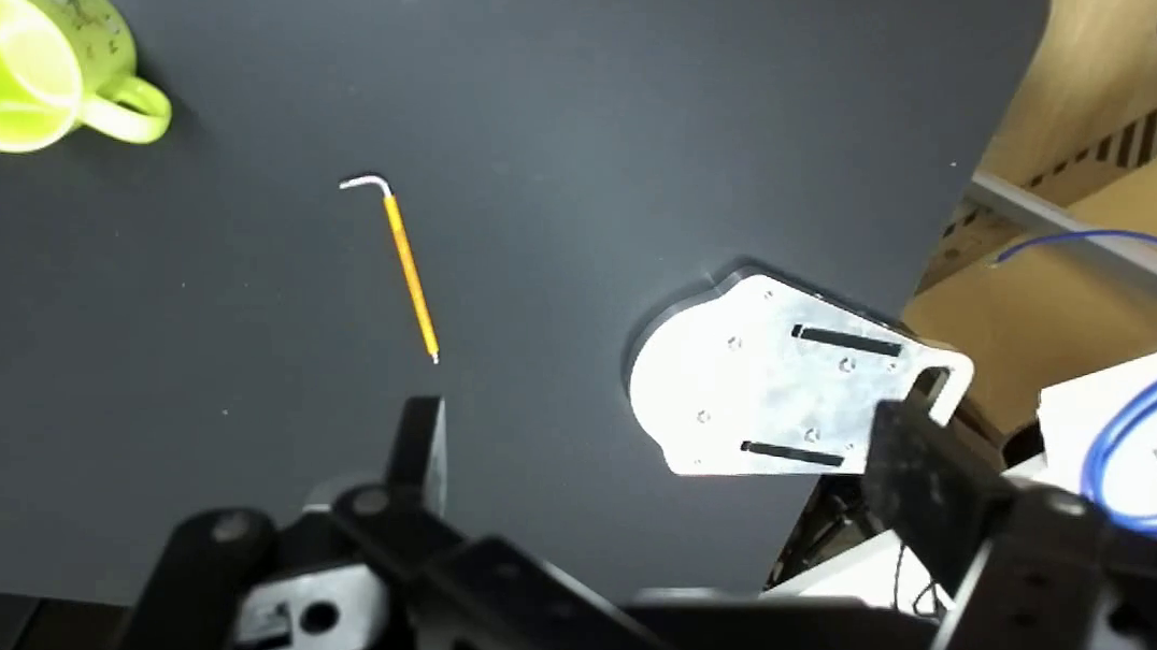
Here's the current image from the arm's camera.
depth of the metal plate near (763, 372)
Answer in millimetres. 645 mm
What length does the metal plate near (763, 372) have? Answer in millimetres. 293 mm
